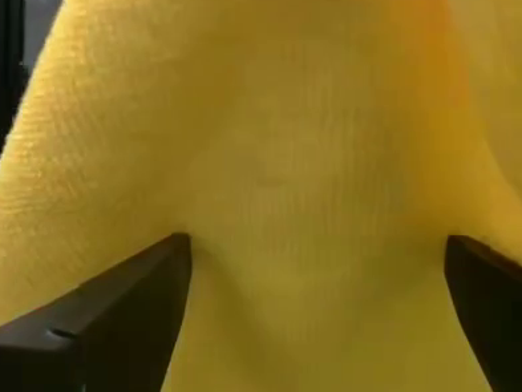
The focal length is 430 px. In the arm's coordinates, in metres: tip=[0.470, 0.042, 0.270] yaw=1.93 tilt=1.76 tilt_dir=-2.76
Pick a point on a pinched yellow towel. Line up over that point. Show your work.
Pinched yellow towel: pixel (323, 101)
Going straight down, the gripper lands at: (322, 252)
Error right in the image ≈ -0.005 m
Error up in the image ≈ 0.001 m
Image right, in the arm's axes = (cos(yaw), sin(yaw)) = (cos(1.93), sin(1.93)) = (-0.352, 0.936)
Image up, in the arm's axes = (-sin(yaw), cos(yaw)) = (-0.936, -0.352)
Move = error right × image right + error up × image up = -0.005 × (-0.352, 0.936) + 0.001 × (-0.936, -0.352) = (0.001, -0.005) m
New position = tip + move = (0.470, 0.042) + (0.001, -0.005) = (0.471, 0.037) m
Length of the move = √(0.001² + (-0.005)²) = 0.005 m
Lined up before moving (within 0.02 m)? 0.005 < 0.02, so yes
